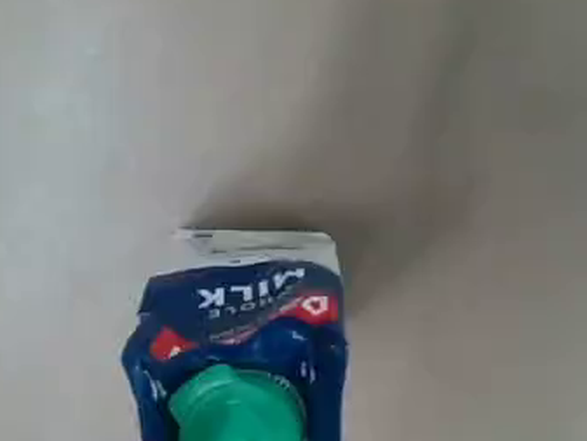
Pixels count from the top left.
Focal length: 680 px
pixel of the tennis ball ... not found
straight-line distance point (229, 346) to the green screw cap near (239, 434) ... 2 centimeters
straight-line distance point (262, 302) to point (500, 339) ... 22 centimeters
